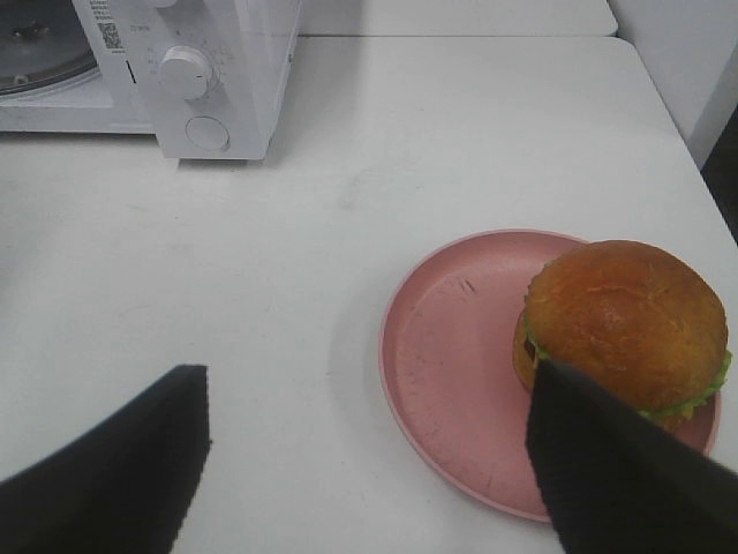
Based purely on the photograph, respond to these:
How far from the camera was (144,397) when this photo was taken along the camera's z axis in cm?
9.9

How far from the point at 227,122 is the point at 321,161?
9.5cm

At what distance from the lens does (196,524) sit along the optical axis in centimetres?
33.8

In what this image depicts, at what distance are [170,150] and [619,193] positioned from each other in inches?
15.80

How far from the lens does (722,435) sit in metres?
0.369

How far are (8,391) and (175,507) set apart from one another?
364 millimetres

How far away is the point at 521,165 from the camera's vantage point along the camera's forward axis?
1.762ft

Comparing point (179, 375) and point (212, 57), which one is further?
point (212, 57)

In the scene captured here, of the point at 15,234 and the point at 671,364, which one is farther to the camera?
the point at 15,234

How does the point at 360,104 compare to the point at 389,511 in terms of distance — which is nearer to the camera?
the point at 389,511

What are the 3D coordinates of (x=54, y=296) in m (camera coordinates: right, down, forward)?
(-0.241, 0.032, 0.447)

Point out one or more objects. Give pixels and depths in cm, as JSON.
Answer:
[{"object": "burger", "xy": [629, 324], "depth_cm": 28.5}, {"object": "round pink plate", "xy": [450, 359], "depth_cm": 39.5}]

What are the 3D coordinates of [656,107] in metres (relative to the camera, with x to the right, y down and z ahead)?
(0.293, -0.149, 0.592)

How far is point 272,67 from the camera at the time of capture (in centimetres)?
53.7

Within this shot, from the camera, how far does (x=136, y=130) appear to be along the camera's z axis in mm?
527

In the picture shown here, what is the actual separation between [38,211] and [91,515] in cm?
50.8

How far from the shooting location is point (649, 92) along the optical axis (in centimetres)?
61.0

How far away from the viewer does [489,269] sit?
43.8 centimetres
